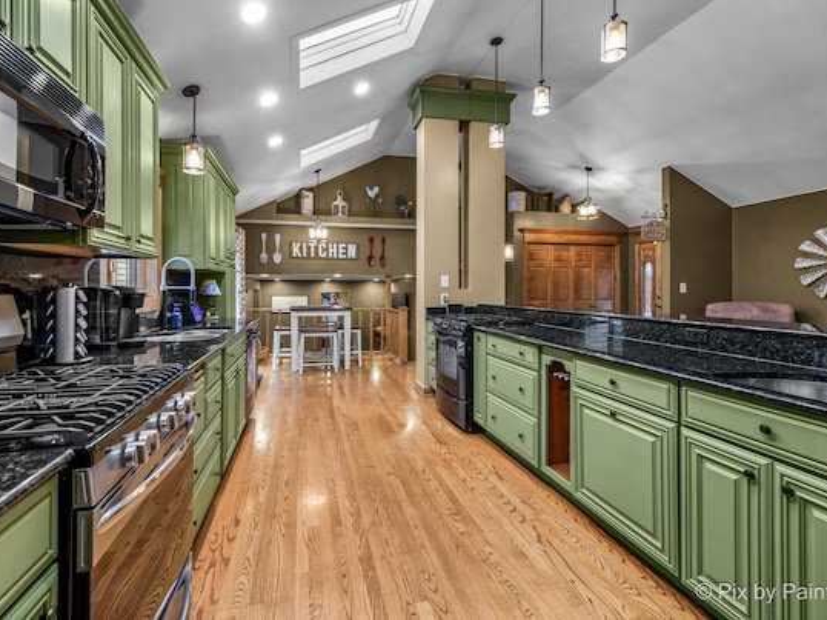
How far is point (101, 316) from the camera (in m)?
2.010
